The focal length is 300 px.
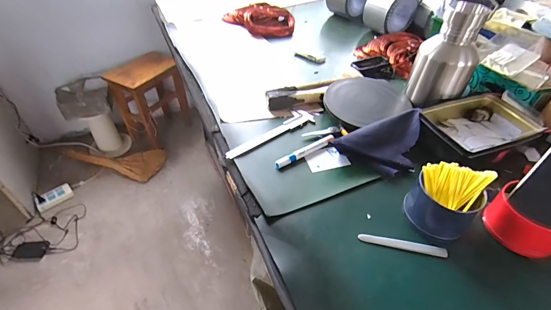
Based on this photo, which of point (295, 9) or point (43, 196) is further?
point (43, 196)

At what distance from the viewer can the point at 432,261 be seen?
1.496 feet

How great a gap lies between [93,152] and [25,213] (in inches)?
17.55

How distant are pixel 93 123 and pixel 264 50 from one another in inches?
41.76

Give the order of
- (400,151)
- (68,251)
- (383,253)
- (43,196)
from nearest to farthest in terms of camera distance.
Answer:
(383,253) < (400,151) < (68,251) < (43,196)

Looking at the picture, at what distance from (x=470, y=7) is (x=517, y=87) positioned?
0.228 metres

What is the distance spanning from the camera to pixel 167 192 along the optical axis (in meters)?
1.508

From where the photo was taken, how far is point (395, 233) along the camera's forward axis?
1.610 ft

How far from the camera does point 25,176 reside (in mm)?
1458

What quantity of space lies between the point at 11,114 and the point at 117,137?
46.8 centimetres

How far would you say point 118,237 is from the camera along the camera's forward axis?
4.218 feet

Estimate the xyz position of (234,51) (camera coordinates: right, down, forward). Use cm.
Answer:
(-13.5, -33.9, 98.8)

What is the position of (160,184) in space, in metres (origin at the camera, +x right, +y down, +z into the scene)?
(-0.586, 0.152, 1.543)

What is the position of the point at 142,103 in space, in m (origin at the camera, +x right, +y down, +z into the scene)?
(-0.670, -0.261, 1.520)

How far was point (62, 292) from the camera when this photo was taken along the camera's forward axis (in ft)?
3.732

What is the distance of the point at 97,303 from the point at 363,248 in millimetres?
1099

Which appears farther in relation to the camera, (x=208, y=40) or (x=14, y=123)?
(x=14, y=123)

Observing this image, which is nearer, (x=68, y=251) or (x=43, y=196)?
(x=68, y=251)

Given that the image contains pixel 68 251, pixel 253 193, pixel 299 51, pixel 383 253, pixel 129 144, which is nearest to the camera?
pixel 383 253

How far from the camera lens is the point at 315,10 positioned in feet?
4.217

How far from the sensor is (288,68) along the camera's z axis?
3.026ft

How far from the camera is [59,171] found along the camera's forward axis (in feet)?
5.103

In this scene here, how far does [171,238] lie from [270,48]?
0.888m
